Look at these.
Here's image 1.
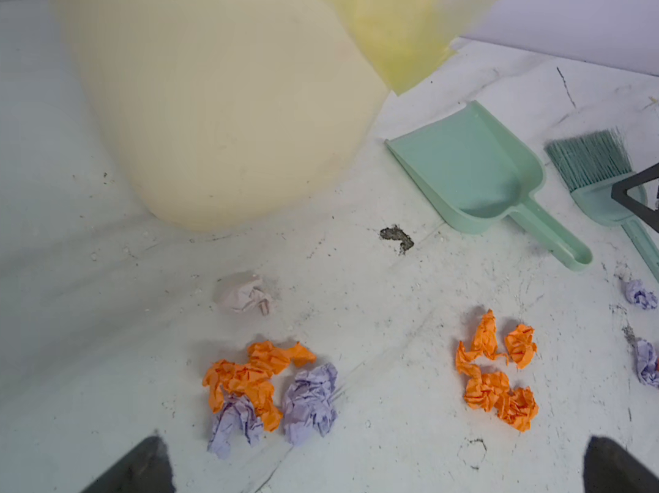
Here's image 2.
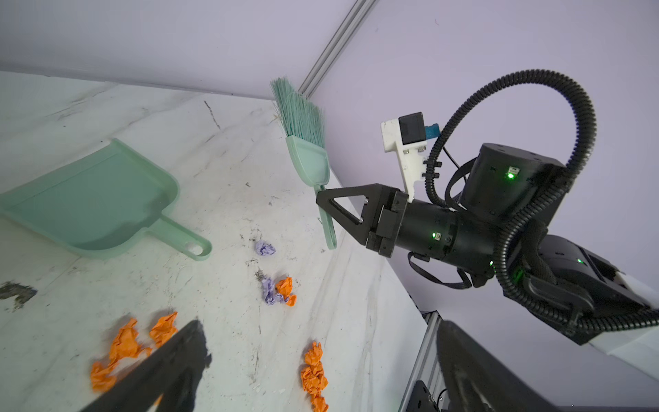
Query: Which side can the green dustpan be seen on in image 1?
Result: right
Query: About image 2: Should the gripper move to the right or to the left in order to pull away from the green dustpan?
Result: right
